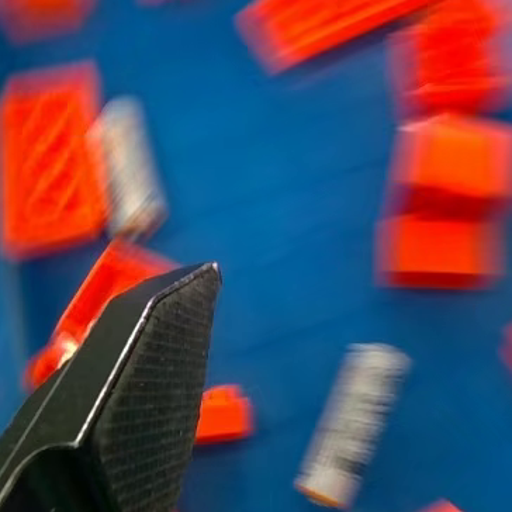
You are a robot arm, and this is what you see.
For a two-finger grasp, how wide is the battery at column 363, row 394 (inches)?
0.7 in
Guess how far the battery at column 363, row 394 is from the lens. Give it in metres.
0.162 m
